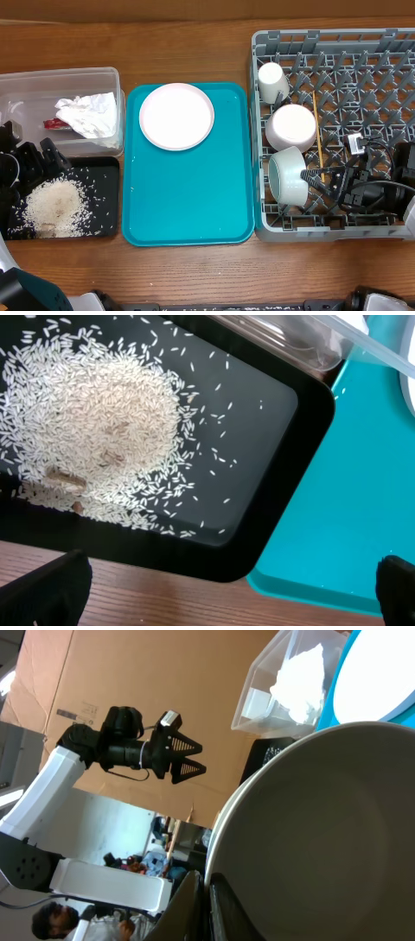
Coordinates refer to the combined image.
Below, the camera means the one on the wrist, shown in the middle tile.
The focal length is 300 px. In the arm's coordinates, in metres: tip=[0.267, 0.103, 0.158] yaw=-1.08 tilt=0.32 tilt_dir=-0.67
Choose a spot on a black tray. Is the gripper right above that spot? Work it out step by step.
Black tray: at (253, 414)
Going straight down, the gripper lands at: (175, 438)
Error right in the image ≈ 0.068 m
Error up in the image ≈ 0.017 m
Image right, in the arm's axes = (cos(yaw), sin(yaw)) = (cos(-1.08), sin(-1.08)) = (0.471, -0.882)
Image up, in the arm's axes = (-sin(yaw), cos(yaw)) = (0.882, 0.471)
Move = error right × image right + error up × image up = 0.068 × (0.471, -0.882) + 0.017 × (0.882, 0.471) = (0.047, -0.052) m
New position = tip + move = (0.267, 0.103) + (0.047, -0.052) = (0.314, 0.051) m
Length of the move = √(0.047² + (-0.052)²) = 0.070 m
Lined up (within 0.02 m)? 0.070 ≥ 0.02, so no
